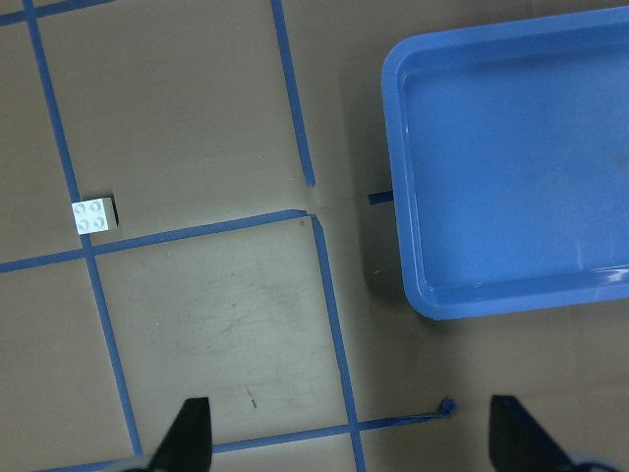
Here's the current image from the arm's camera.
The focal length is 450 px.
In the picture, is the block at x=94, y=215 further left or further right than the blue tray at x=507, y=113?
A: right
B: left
B

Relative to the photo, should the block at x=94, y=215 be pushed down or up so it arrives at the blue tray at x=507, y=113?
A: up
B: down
A

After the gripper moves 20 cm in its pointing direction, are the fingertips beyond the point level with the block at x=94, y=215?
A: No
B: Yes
A

